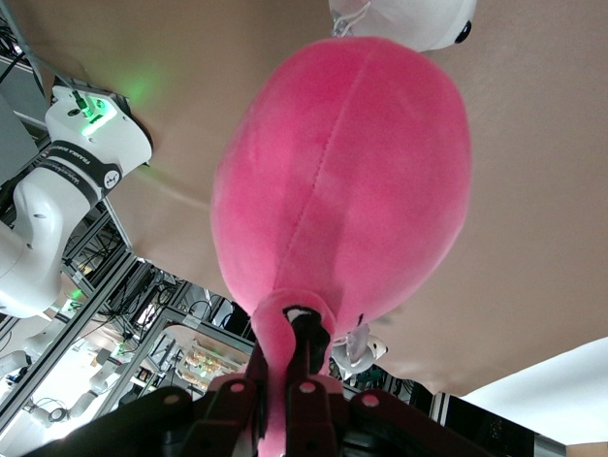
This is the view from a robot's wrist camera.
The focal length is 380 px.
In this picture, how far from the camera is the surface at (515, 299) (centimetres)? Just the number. 70.1
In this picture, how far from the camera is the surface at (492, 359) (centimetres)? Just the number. 92.8
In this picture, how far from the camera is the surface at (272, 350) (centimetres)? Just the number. 12.7
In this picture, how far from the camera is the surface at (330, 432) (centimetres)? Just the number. 9.0
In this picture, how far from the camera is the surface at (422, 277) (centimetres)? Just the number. 16.6
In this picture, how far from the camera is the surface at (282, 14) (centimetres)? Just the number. 45.8
